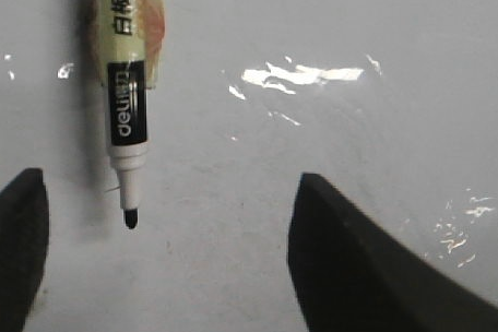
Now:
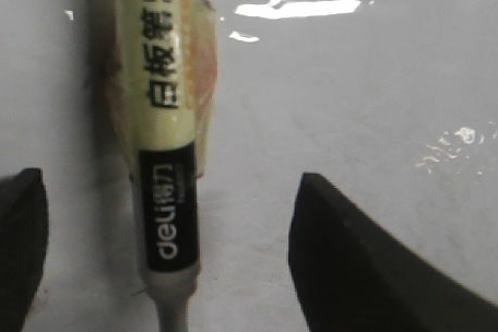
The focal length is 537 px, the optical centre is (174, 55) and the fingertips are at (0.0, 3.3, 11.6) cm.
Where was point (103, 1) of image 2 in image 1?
out of view
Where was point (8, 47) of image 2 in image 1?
[26, 5]
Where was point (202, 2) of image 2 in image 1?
out of view
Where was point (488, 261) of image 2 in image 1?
[397, 210]
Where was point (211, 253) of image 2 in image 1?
[164, 168]
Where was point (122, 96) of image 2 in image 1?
[98, 30]
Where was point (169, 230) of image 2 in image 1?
[126, 116]
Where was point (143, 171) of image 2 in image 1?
[109, 76]
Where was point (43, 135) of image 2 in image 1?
[46, 65]
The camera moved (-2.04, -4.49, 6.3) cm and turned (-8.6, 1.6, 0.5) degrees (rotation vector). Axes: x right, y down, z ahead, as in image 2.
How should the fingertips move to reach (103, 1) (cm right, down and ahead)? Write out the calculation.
Match in image 1: out of view, so can't triangulate
Estimated depth ≈ 13.1 cm
Right of the camera = (x - centre x) × depth / focal length = (103 - 174) × 13.1 / 537 = -1.7 cm
Down from the camera = (y - centre y) × depth / focal length = (1 - 55) × 13.1 / 537 = -1.3 cm
Offset = (right, down, depth) - fingertips = (-1.7, -1.3, 13.1) - (0.0, 3.3, 11.6) = (-1.7, -4.6, 1.5) cm
Between the fingers? no
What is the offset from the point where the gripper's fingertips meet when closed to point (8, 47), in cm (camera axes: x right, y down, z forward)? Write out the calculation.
Match in image 1: (26, 5)
Lens distortion: small
Corrected for the turn = (26, 5) rotated by (8.6, -1.6, -0.5) degrees = (5, -77)
Parallax in y = -77 - 47 = -124 px
Pixels from centre = -77 - 55 = -132 px
Depth = (focal length × move down - pixels from centre × move ahead) / parallax = (537 × (-4.49) - (-132) × 6.3) / (-124) = (-2411.13 - (-831.6)) / (-124) = -1579.53 / (-124) = 12.7 cm
Right of the camera = (x - centre x) × depth / focal length = (8 - 174) × 12.7 / 537 = -3.9 cm
Down from the camera = (y - centre y) × depth / focal length = (47 - 55) × 12.7 / 537 = -0.2 cm
Offset = (right, down, depth) - fingertips = (-3.9, -0.2, 12.7) - (0.0, 3.3, 11.6) = (-3.9, -3.5, 1.1) cm
Between the fingers? no
